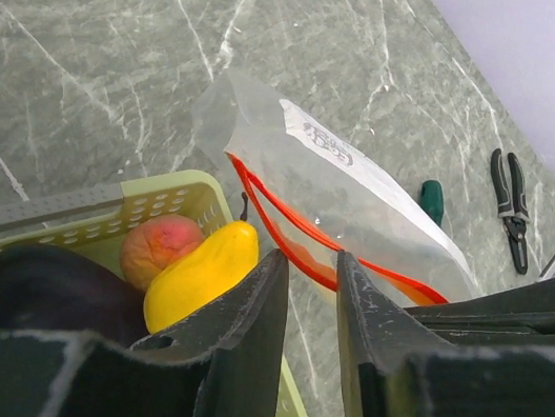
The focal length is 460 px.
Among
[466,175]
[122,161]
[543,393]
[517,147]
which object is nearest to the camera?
[543,393]

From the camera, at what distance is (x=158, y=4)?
46.4 cm

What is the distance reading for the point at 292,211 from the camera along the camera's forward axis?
0.16 meters

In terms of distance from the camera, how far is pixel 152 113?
0.42m

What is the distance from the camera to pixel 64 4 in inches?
16.75

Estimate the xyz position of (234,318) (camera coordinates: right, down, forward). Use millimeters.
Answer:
(-8, 21, 90)

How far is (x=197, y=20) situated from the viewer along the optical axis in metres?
0.48

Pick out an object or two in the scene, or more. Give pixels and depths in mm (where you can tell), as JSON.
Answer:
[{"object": "pale green tray", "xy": [45, 215], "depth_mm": 286}, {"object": "zipper", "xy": [305, 227], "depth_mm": 159}, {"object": "green-handled screwdriver", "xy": [431, 200]}]

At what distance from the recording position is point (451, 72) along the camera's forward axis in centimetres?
62.2

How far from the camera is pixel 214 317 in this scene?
0.09 meters

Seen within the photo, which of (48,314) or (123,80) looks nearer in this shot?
(48,314)

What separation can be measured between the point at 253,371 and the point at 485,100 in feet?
2.14

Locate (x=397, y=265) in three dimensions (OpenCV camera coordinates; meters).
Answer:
(0.046, 0.022, 0.170)

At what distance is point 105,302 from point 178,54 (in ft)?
0.86

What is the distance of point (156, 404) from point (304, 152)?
114 mm

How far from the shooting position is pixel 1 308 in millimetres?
274

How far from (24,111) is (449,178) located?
45.1 cm

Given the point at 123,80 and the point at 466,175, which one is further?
the point at 466,175
